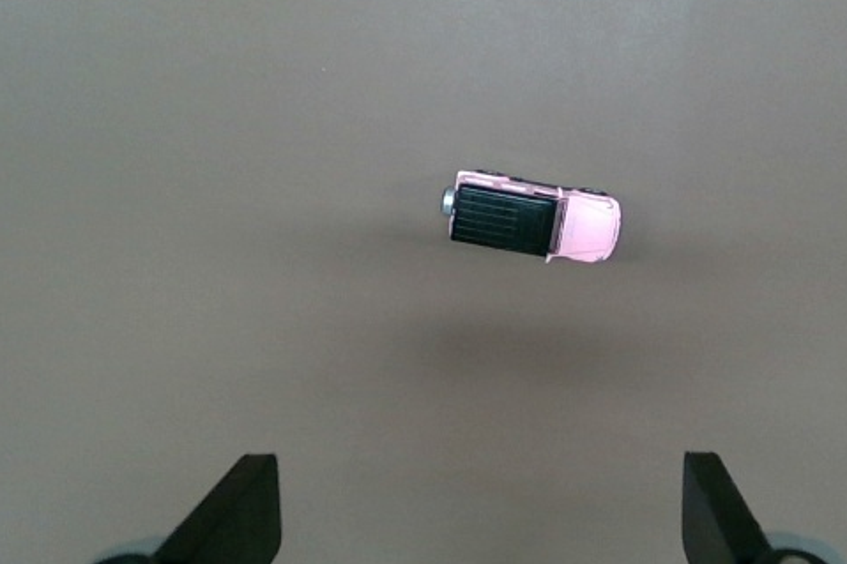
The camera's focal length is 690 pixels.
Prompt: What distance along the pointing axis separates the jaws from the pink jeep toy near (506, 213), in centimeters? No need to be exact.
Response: Around 31 cm.

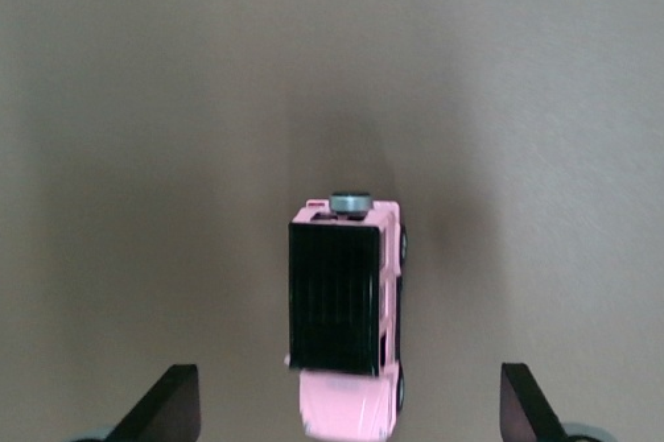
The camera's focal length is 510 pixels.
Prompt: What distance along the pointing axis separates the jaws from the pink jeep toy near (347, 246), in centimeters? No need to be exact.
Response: Around 5 cm.

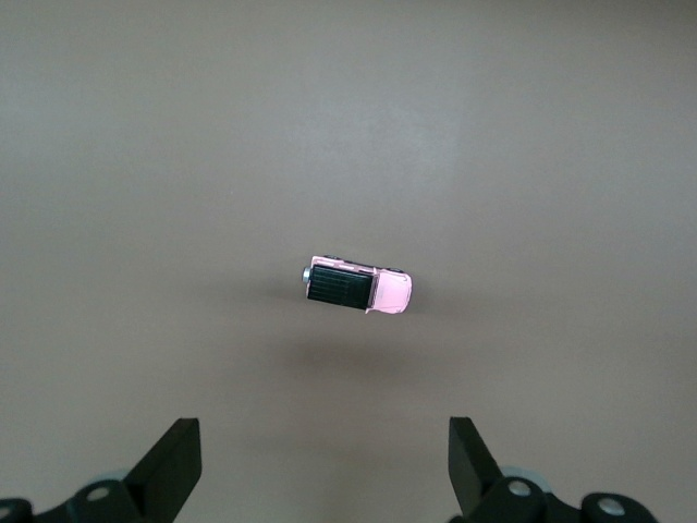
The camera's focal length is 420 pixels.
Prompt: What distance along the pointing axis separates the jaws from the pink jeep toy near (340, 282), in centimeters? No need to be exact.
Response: Around 31 cm.

